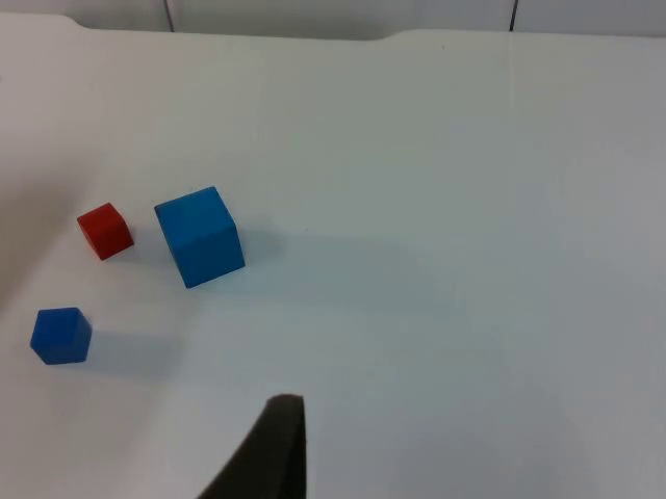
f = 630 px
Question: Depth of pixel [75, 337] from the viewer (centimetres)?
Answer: About 44.1 centimetres.

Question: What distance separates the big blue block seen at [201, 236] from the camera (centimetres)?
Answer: It's 46.3 centimetres away.

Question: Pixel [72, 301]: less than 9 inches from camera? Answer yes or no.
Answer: no

